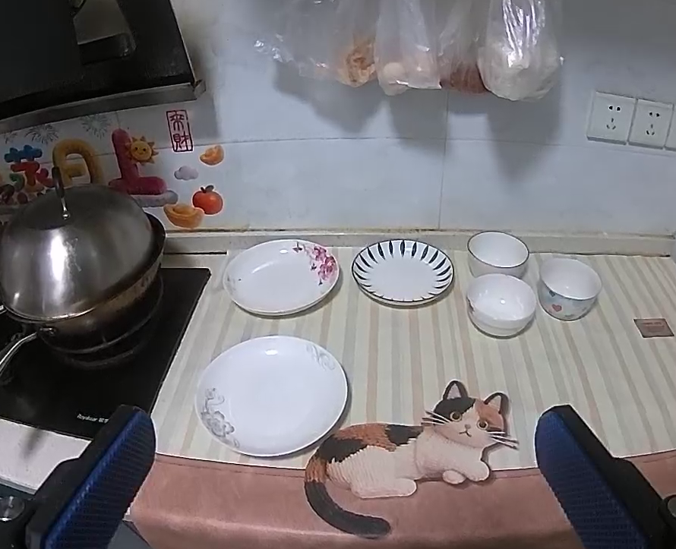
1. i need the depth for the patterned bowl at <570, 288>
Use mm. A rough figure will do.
around 805 mm
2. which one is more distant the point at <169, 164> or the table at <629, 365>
the point at <169, 164>
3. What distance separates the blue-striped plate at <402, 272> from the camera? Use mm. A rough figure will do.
around 913 mm
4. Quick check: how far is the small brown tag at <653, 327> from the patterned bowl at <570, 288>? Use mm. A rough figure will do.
around 196 mm
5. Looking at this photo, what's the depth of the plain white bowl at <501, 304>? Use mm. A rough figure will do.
around 795 mm
